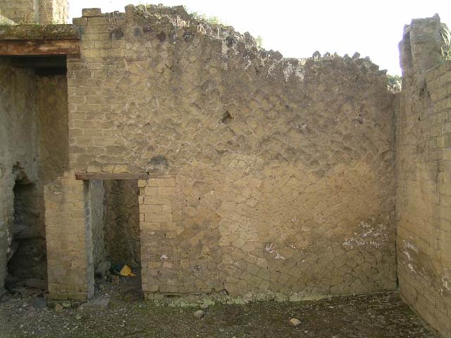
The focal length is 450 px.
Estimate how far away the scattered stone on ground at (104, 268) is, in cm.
777.3
